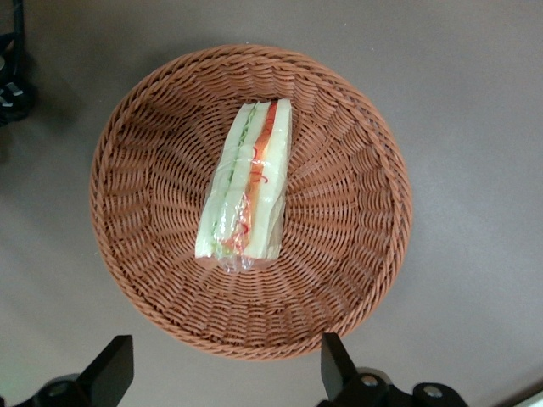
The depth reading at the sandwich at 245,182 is 24 cm.
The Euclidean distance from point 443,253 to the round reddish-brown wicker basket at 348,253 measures 10 cm.
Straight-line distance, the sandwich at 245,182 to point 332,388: 15 cm.
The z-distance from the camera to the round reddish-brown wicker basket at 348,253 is 34 cm.
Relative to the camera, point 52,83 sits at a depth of 34 cm.
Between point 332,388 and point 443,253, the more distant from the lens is point 443,253.
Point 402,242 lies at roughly 28 cm from the camera.
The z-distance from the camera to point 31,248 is 40 cm.
